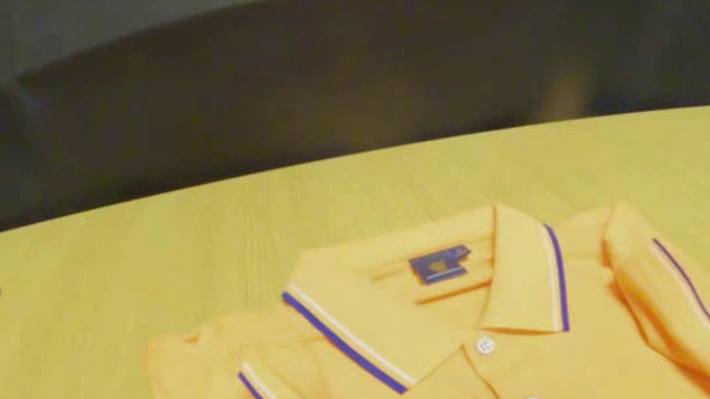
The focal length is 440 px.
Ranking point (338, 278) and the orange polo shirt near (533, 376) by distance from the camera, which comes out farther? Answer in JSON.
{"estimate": "point (338, 278)"}
